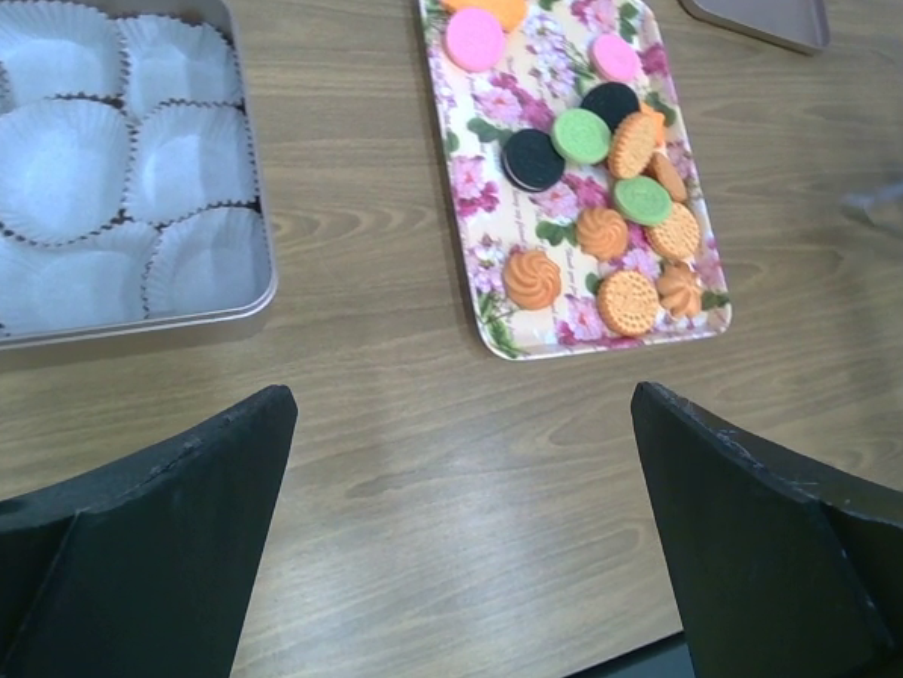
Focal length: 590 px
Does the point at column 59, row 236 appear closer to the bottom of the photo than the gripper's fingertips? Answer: no
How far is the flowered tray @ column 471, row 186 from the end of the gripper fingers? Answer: 28.5 centimeters
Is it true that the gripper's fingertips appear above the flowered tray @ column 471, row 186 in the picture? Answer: no
